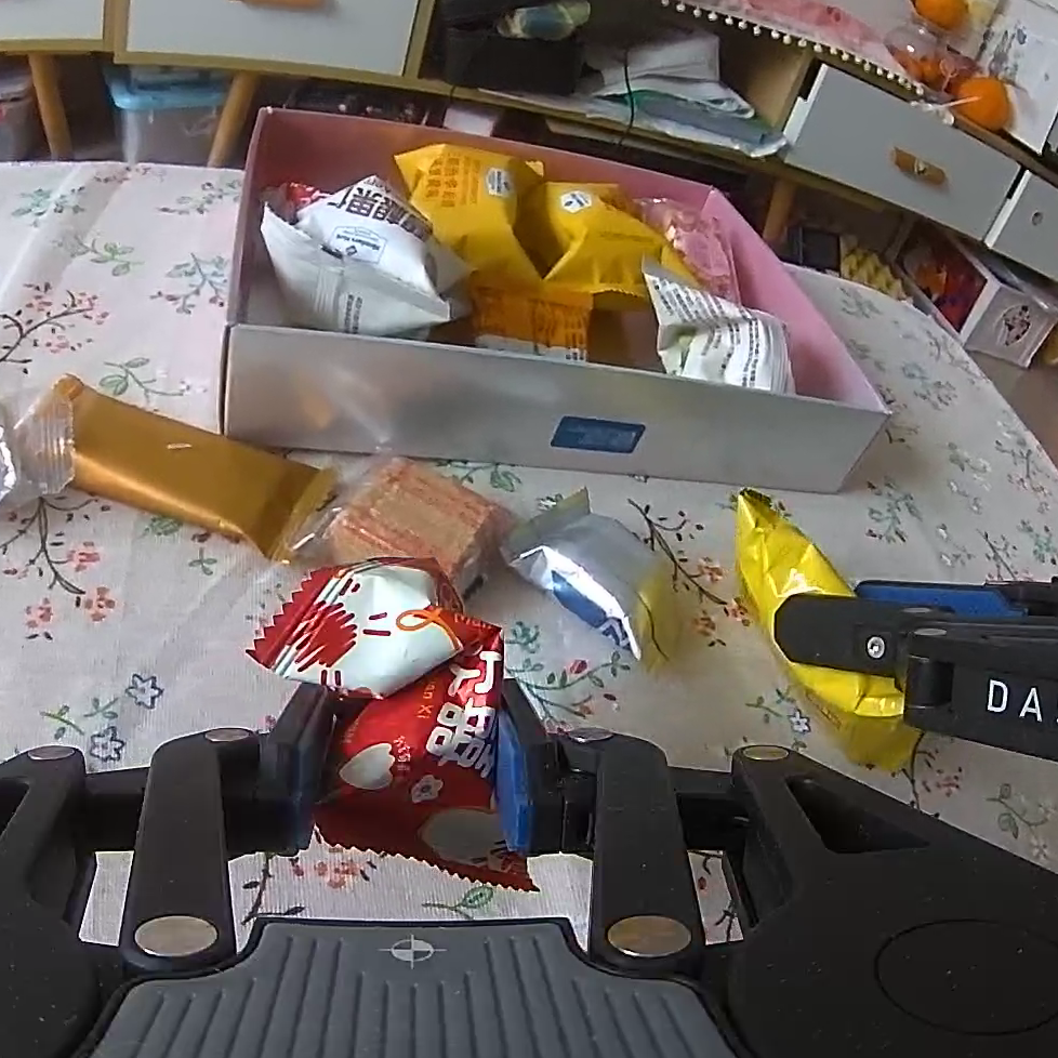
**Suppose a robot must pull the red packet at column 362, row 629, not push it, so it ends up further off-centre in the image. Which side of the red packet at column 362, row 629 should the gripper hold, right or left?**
Left.

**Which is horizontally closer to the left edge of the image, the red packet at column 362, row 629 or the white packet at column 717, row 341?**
The red packet.

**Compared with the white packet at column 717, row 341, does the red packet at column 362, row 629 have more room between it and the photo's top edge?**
Yes.

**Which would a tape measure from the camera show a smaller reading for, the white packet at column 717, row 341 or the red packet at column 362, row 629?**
The red packet.

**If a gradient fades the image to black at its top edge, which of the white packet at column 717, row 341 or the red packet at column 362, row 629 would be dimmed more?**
The white packet.

